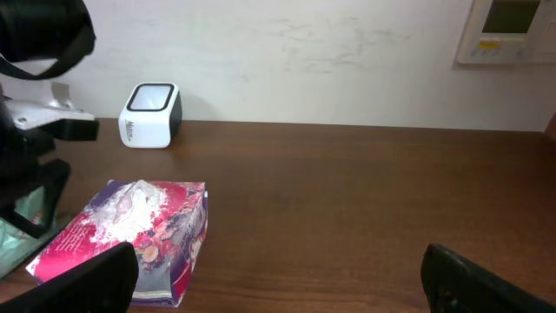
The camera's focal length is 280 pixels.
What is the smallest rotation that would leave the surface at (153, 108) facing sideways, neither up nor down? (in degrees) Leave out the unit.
74
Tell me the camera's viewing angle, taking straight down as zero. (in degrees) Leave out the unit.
60
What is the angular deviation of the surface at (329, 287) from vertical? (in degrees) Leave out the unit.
90
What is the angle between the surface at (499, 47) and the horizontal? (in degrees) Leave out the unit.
88
